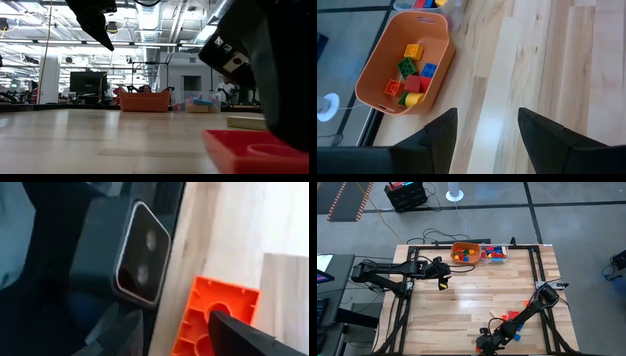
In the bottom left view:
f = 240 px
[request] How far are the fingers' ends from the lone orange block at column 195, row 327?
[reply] It measures 0.4 inches.
